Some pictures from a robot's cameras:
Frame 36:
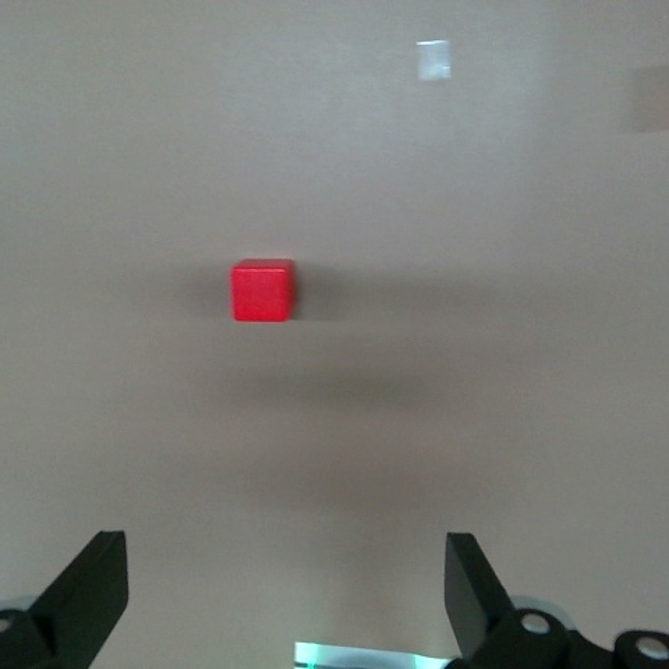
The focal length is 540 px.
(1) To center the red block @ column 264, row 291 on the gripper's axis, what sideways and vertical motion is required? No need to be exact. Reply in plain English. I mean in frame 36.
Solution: To line the gripper up with the red block @ column 264, row 291, it should move 0.04 m left and 0.08 m up.
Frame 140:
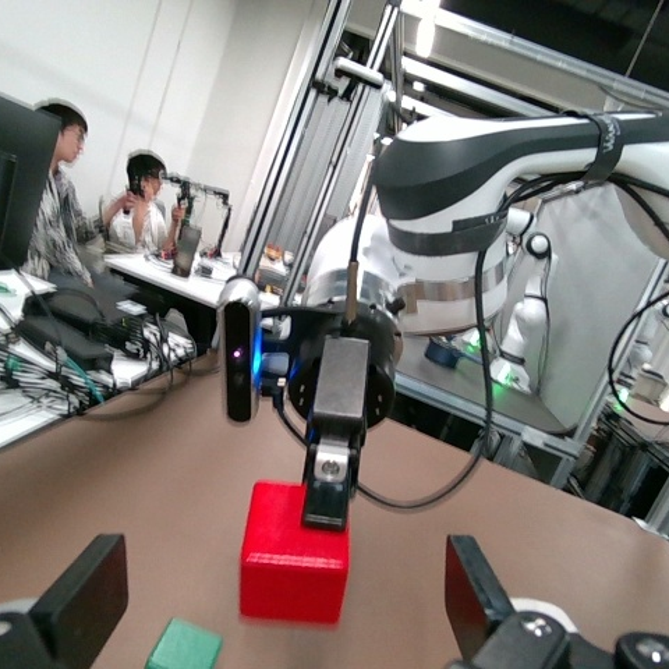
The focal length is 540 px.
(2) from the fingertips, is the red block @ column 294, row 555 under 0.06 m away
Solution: No.
